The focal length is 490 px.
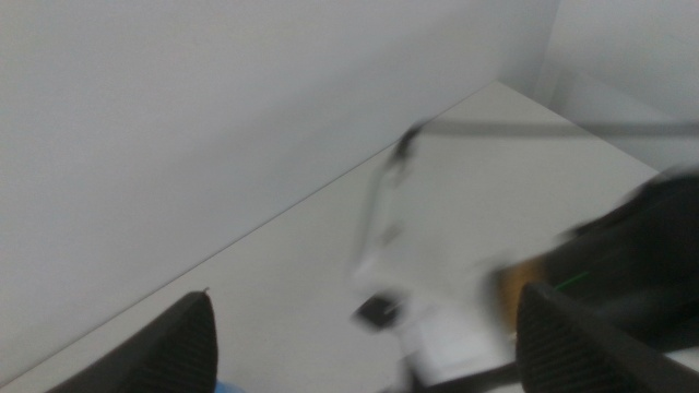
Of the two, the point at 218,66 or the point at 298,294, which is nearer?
the point at 218,66

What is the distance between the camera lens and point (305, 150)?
2.162 feet

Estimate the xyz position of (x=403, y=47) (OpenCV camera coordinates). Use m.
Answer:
(0.073, -0.201, 0.666)

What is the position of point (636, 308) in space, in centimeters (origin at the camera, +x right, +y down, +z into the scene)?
(10.5, 4.1, 18.2)

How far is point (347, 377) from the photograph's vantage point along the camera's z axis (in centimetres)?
55.5

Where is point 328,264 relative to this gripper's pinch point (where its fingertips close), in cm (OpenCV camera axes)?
(-3.2, 5.9, 53.6)

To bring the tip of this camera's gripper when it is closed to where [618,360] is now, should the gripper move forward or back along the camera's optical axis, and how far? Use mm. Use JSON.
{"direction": "back", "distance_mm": 40}

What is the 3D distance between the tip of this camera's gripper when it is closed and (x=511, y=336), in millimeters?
127

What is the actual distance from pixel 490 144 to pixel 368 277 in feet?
1.889

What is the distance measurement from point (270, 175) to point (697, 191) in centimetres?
51.5

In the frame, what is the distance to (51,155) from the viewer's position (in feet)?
1.436

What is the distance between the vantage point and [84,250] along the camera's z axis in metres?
0.523

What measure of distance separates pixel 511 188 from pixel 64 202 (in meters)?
0.556

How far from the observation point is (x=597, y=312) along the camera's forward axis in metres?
0.188

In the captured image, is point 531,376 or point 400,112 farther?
point 400,112

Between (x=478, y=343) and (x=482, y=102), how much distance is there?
666mm

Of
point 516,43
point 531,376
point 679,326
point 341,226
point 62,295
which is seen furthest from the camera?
point 516,43

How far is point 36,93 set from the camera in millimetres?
399

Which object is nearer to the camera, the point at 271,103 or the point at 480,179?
the point at 271,103

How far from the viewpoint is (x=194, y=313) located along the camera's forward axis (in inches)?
4.17

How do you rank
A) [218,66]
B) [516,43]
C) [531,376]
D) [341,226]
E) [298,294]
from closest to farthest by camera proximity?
1. [531,376]
2. [218,66]
3. [298,294]
4. [341,226]
5. [516,43]

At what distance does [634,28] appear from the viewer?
0.768 metres

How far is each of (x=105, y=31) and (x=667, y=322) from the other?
1.403 feet

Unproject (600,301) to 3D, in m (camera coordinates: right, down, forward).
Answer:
(0.095, 0.040, 0.189)

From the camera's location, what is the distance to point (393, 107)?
73.1 centimetres

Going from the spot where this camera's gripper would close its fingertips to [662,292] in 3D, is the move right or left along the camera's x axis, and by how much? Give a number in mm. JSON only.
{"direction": "right", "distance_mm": 107}

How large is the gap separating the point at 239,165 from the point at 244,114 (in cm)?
7.2
